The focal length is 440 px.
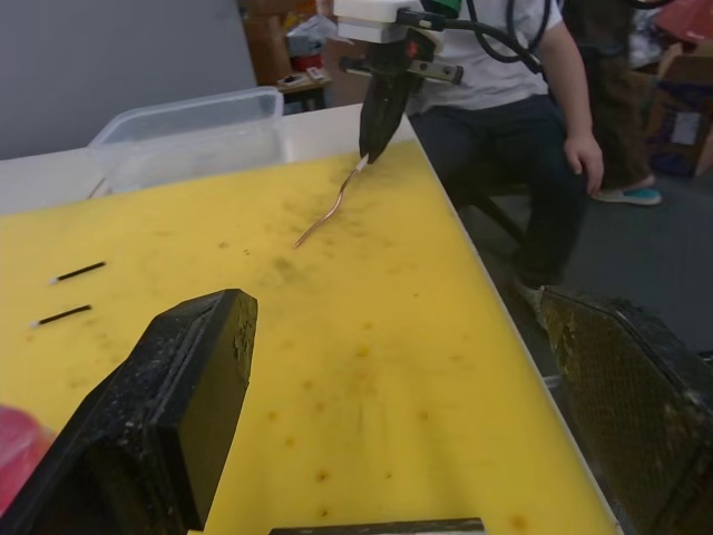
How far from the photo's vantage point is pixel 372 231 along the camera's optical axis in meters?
0.328

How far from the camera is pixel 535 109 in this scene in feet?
3.188

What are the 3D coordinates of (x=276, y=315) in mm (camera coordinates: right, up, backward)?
(-50, -25, -268)

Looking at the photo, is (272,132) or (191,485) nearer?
(191,485)

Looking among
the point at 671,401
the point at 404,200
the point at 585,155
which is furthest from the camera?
the point at 585,155

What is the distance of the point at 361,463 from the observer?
190mm

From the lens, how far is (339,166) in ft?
1.390

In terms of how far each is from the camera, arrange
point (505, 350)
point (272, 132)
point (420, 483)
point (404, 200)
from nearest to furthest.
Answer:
point (420, 483) → point (505, 350) → point (404, 200) → point (272, 132)

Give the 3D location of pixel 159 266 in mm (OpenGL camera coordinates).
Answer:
(-148, 7, -328)

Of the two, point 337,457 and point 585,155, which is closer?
point 337,457

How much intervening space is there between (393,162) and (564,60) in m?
0.690

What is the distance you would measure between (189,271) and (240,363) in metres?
0.253

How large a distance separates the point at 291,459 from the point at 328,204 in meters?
0.223

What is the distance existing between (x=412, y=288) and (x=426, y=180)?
0.142m

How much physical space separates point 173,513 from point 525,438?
163mm

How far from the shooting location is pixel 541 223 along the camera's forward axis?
103.8 cm

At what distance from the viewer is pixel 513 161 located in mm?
1013

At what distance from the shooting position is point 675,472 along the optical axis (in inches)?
2.42

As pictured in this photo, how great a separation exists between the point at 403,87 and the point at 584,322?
32.2 centimetres

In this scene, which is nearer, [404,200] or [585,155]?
[404,200]

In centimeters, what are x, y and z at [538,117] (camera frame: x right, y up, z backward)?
(39.8, 35.0, -96.8)

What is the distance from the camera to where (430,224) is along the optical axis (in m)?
0.326

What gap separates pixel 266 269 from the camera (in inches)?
12.09
